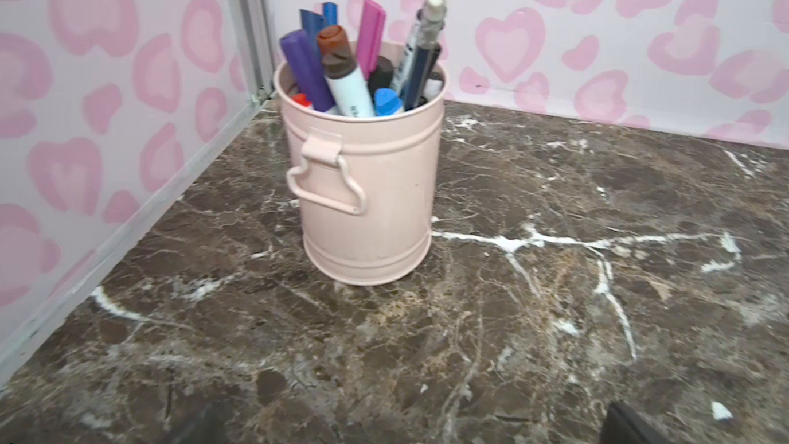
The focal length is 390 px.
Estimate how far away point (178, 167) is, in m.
0.386
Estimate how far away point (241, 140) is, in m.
0.359
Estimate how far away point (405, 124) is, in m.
0.186
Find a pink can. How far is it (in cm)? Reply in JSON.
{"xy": [360, 179], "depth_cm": 19.6}
